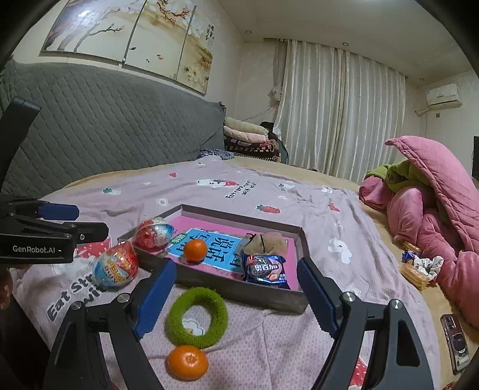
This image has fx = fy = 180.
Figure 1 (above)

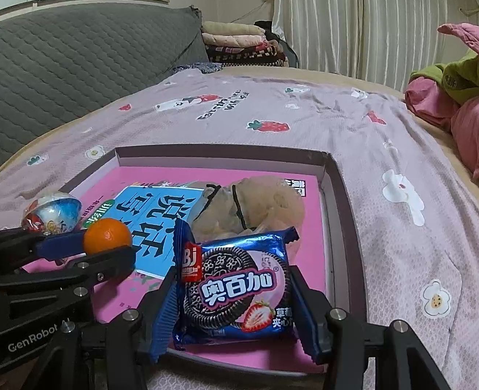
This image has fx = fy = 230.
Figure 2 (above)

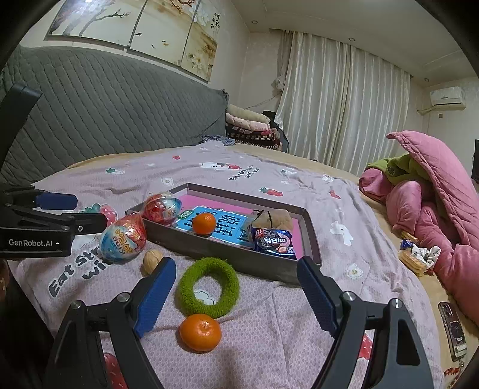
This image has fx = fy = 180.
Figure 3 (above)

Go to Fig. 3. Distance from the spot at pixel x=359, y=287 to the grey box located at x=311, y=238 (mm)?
121 millimetres.
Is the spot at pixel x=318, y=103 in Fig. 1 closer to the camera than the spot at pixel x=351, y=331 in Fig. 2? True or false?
False.
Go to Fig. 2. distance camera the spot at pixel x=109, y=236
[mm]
137 millimetres.
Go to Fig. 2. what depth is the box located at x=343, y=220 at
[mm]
160 millimetres.
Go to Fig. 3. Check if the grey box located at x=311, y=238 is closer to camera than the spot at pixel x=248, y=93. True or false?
True.
